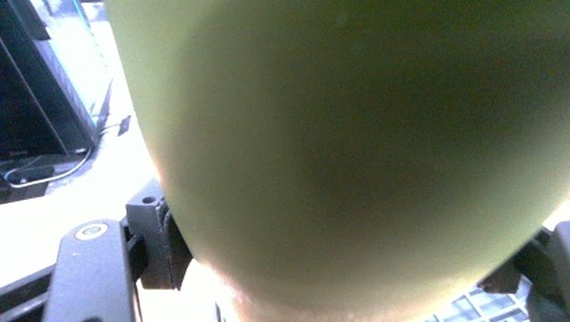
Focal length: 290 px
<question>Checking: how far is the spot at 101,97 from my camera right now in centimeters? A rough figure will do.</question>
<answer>The spot at 101,97 sits about 150 cm away.</answer>
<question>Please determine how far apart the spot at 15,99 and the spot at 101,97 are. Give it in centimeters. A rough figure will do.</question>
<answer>Close to 58 cm.</answer>
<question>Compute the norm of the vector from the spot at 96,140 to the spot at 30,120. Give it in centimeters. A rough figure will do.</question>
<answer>32 cm or so.</answer>
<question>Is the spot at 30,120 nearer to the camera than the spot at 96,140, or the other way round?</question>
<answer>That would be the spot at 30,120.</answer>
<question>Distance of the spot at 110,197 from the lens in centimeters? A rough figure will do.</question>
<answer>Maybe 33 cm.</answer>
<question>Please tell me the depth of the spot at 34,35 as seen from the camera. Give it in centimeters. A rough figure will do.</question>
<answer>Around 95 cm.</answer>
